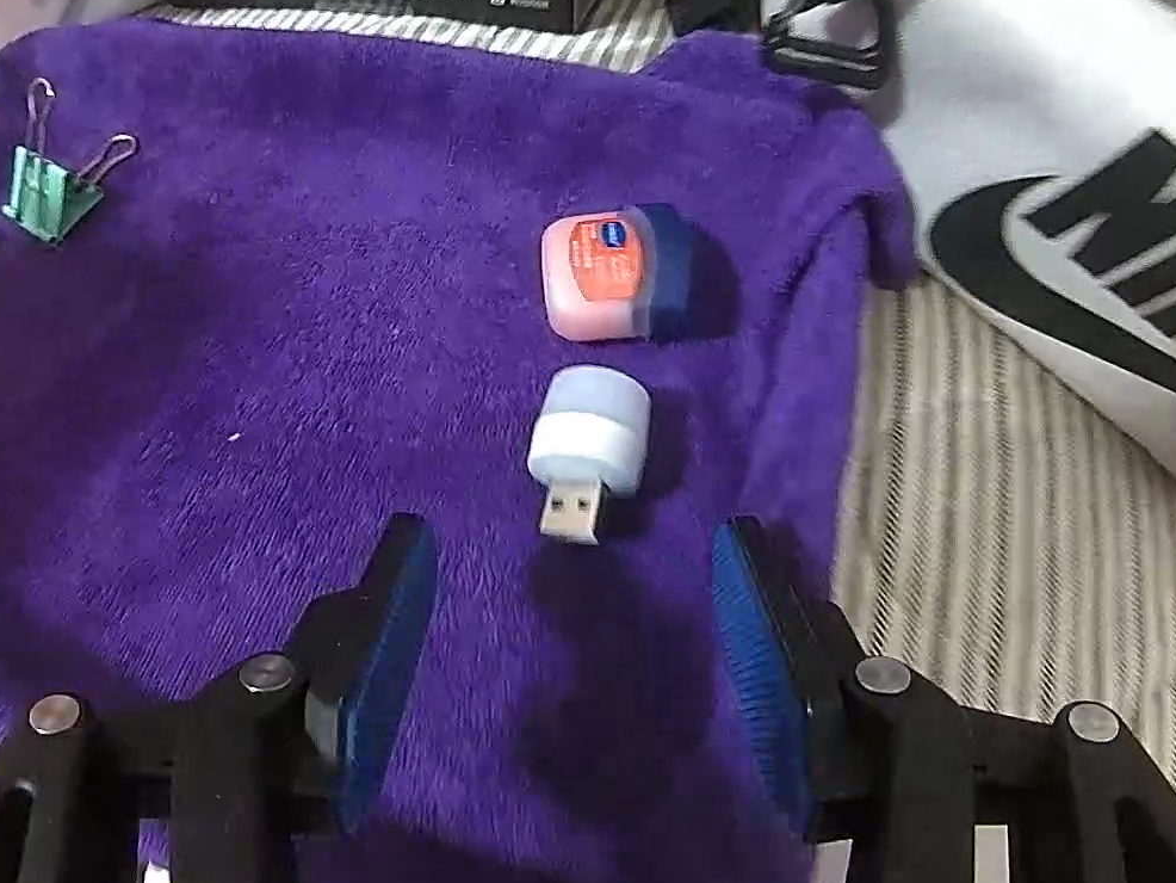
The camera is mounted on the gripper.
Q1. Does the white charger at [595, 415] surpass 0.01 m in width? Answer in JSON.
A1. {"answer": true}

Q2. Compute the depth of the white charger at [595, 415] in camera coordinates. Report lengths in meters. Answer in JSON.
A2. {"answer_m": 0.146}

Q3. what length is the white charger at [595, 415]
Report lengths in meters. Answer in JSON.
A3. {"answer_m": 0.036}

